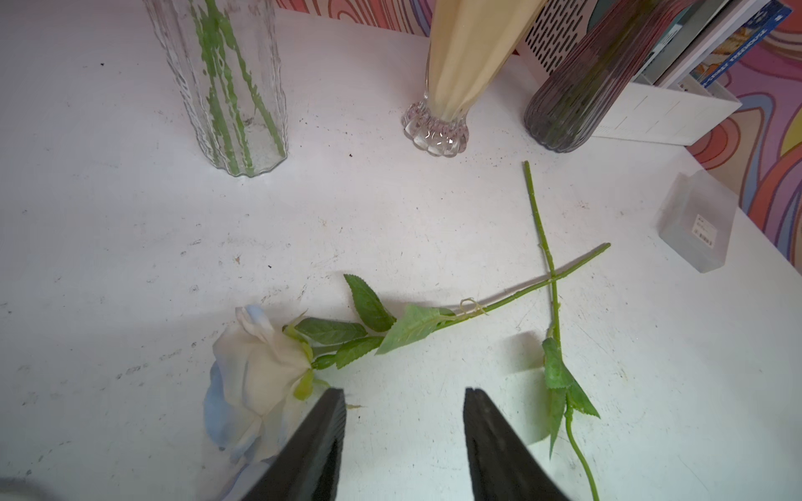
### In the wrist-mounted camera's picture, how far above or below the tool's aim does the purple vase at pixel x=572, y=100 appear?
That's 8.2 cm up, gripper frame.

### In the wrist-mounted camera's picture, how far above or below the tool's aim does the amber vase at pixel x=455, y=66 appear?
That's 11.2 cm up, gripper frame.

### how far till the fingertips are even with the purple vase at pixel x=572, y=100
Around 36.8 cm forward.

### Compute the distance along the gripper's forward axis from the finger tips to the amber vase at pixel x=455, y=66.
Something like 25.9 cm.

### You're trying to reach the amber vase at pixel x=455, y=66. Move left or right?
Right.

